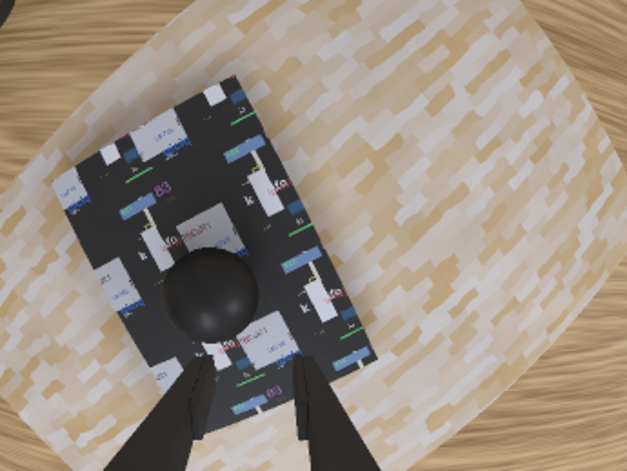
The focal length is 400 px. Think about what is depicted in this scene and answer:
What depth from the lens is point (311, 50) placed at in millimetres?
264

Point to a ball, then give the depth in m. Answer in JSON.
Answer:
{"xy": [209, 295], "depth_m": 0.202}

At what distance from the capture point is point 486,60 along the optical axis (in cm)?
27.9

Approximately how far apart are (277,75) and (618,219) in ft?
1.106

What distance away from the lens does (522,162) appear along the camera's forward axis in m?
0.293

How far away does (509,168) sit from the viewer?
0.293 m

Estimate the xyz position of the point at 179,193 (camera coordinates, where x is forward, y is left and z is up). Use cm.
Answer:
(24.7, 8.6, 2.6)

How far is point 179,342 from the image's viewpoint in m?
0.260

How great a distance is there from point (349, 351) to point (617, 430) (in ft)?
1.270

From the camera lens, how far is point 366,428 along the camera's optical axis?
1.015 feet

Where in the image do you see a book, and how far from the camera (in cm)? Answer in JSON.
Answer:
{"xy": [233, 206], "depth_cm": 25.2}

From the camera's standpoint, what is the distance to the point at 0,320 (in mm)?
264

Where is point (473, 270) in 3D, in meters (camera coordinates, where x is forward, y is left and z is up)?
(0.300, -0.125, -0.028)

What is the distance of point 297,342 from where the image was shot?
0.269 m
